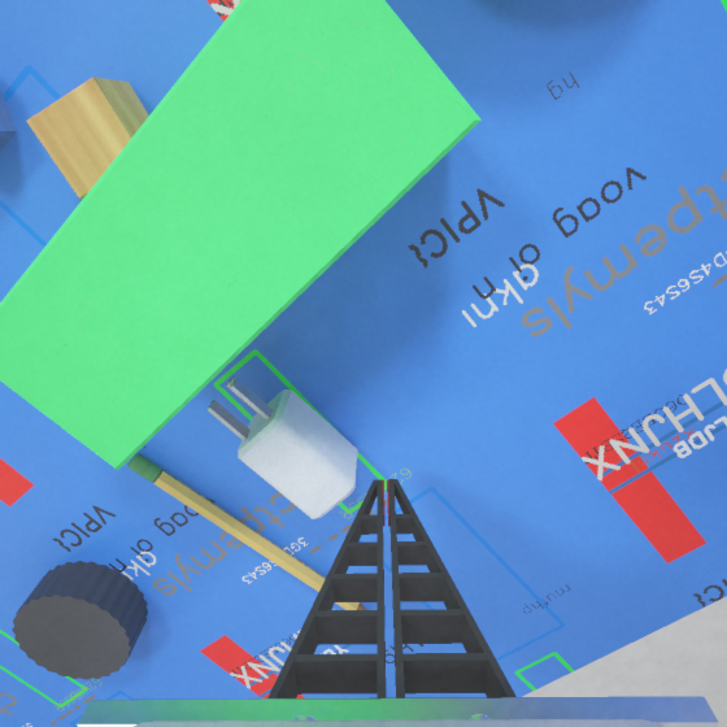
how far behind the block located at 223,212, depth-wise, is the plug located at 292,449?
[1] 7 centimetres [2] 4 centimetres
[1]
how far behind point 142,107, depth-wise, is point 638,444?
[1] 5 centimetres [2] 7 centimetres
[1]
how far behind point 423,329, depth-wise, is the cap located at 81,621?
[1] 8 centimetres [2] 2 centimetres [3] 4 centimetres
[3]
